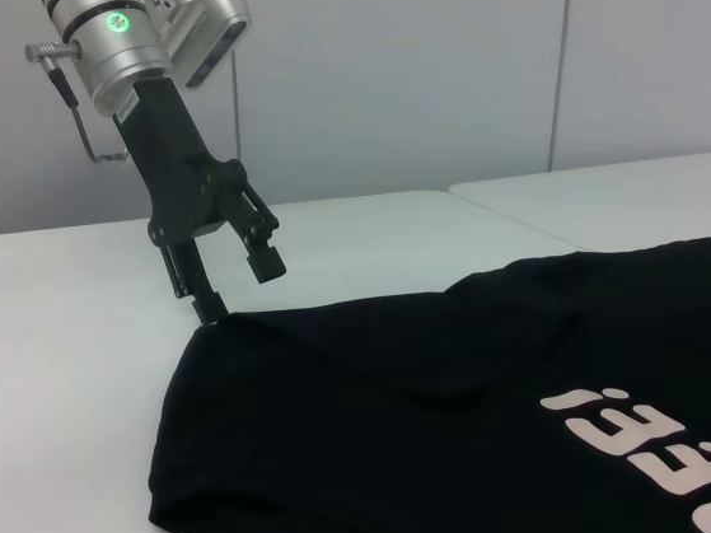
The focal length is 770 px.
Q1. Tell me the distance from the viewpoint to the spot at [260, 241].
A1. around 44.2 centimetres

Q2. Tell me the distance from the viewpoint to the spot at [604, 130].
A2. around 100.6 centimetres

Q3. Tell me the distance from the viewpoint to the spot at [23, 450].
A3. around 38.1 centimetres

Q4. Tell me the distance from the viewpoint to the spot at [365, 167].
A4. around 93.1 centimetres

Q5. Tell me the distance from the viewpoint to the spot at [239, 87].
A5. around 86.0 centimetres

